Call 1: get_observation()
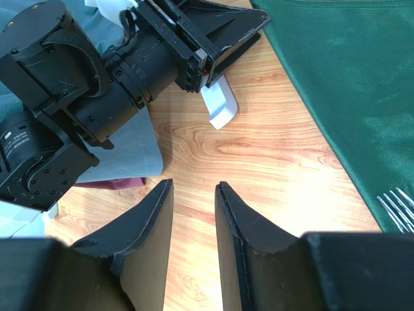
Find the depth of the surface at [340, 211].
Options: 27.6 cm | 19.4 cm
27.6 cm
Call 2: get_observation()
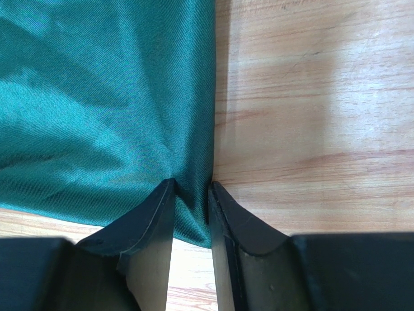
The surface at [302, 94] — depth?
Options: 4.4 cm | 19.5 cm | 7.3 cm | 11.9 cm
11.9 cm
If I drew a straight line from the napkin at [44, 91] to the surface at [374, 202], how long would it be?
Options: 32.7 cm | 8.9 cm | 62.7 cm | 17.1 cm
17.1 cm
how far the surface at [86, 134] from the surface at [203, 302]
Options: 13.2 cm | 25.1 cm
13.2 cm
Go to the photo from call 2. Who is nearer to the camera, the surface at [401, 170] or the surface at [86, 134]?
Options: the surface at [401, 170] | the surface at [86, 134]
the surface at [401, 170]
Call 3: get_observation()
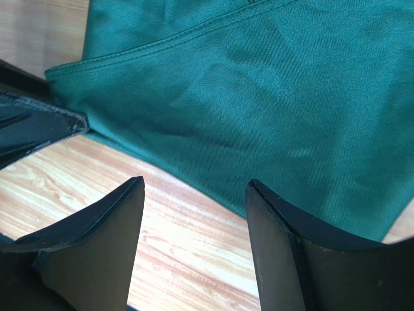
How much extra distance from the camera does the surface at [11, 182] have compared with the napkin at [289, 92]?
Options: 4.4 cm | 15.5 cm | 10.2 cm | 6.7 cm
10.2 cm
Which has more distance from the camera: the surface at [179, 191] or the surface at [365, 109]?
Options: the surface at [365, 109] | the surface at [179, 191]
the surface at [179, 191]
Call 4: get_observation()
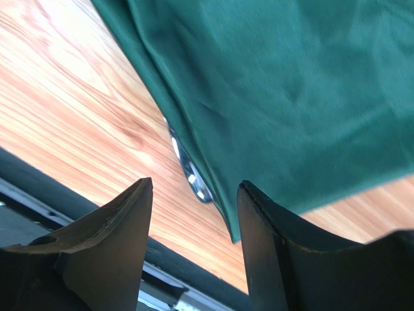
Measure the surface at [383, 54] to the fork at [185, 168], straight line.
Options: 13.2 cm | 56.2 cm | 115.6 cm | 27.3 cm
13.2 cm
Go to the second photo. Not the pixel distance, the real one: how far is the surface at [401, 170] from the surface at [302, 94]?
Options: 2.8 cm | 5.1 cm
5.1 cm
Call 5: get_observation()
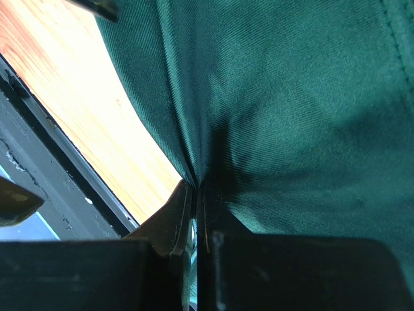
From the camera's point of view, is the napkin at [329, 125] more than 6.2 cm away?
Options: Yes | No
Yes
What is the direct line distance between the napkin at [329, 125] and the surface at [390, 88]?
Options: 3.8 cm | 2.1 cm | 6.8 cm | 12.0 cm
2.1 cm
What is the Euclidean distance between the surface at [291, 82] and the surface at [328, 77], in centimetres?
1.3 cm
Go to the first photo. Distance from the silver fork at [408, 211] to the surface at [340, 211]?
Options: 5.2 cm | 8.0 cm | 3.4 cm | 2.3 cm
5.2 cm
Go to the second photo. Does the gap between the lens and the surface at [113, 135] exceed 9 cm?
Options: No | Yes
Yes
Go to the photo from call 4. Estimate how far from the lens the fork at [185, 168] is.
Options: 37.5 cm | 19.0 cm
19.0 cm
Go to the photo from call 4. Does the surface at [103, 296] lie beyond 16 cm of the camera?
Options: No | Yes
No
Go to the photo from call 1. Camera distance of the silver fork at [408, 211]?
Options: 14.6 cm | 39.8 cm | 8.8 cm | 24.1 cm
24.1 cm
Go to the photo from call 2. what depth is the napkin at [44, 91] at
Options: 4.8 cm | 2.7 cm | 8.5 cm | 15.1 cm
15.1 cm
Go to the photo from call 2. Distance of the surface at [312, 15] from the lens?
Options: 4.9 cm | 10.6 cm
10.6 cm
